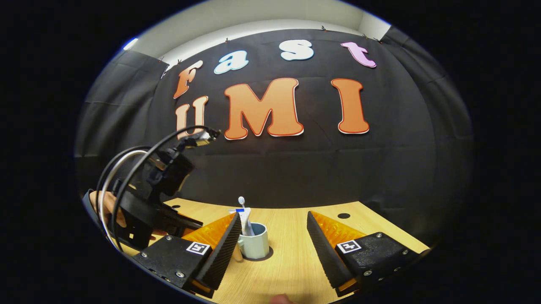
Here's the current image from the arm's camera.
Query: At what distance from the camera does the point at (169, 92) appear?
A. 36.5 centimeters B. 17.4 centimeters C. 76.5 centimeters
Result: C
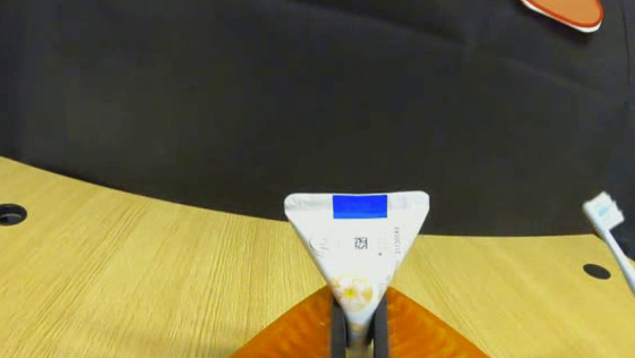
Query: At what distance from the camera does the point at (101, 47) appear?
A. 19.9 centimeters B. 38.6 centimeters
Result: B
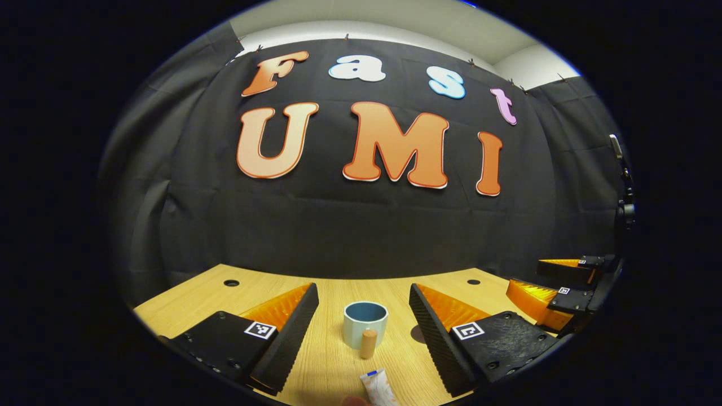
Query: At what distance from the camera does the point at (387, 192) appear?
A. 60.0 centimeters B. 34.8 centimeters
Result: A
